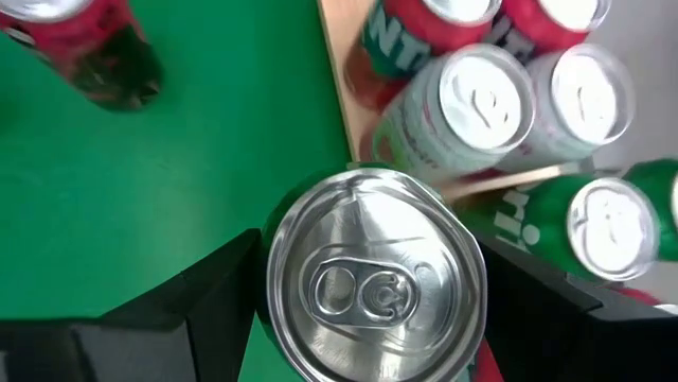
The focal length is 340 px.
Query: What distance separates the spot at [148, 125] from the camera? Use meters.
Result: 0.290 m
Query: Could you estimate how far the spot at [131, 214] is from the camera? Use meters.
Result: 0.279 m
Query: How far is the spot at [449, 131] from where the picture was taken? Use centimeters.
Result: 16.6 cm
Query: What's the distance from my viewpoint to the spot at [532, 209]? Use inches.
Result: 7.5 in
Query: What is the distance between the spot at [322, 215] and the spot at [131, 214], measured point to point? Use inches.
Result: 10.2 in
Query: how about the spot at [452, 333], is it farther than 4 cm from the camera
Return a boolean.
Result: True
